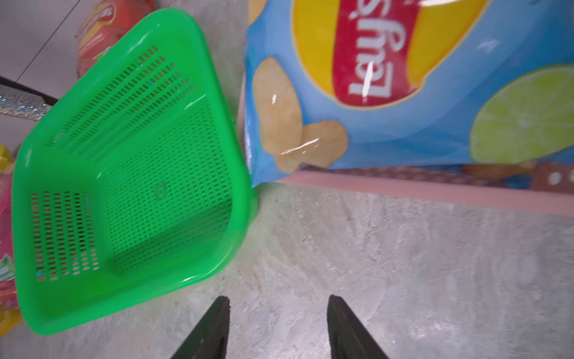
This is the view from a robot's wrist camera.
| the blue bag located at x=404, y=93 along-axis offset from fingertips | 45 millimeters. |
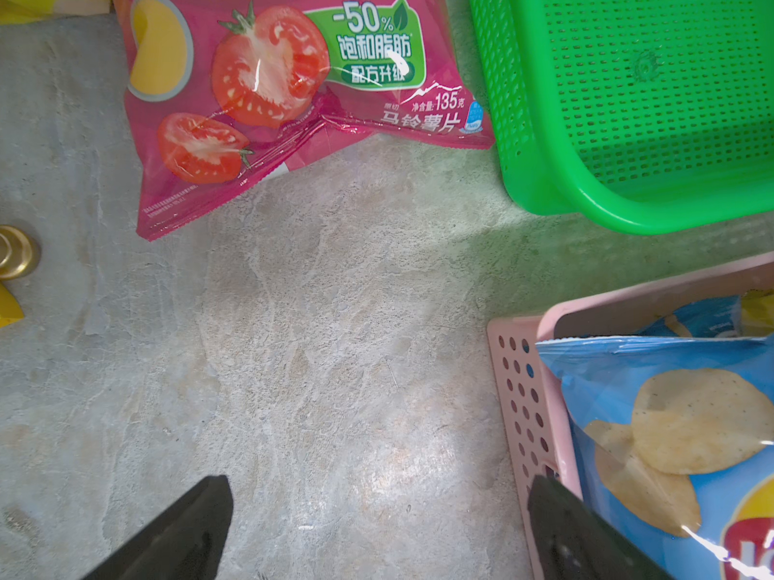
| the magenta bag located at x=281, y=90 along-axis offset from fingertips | 111 millimeters. |
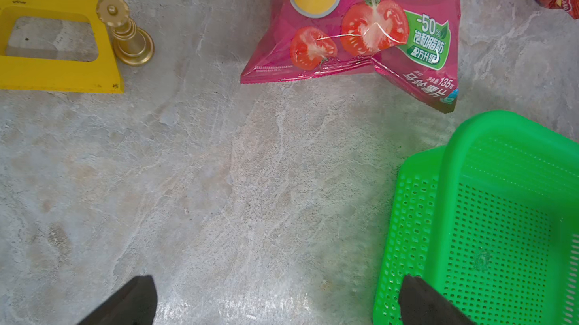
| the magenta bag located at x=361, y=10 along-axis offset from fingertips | 152 millimeters. |
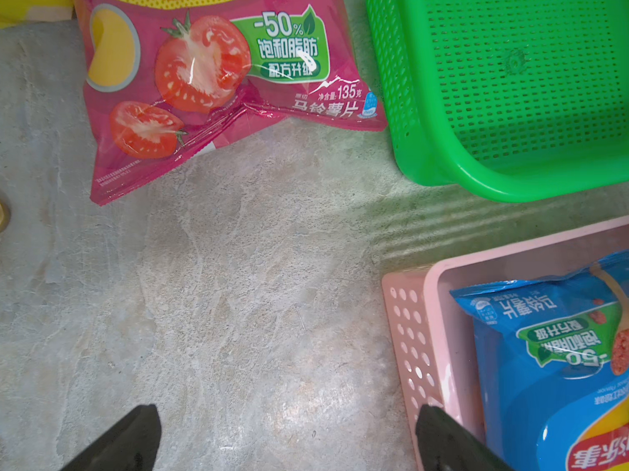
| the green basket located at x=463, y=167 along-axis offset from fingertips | 104 millimeters. |
